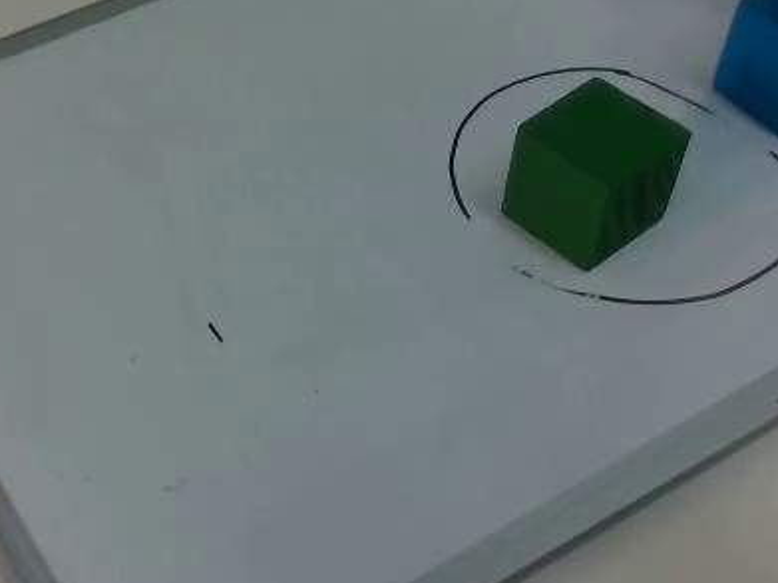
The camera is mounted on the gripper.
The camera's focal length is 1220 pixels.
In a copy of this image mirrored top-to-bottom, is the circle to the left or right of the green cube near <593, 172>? Right.
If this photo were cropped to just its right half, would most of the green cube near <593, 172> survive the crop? Yes.
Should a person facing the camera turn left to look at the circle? Yes.
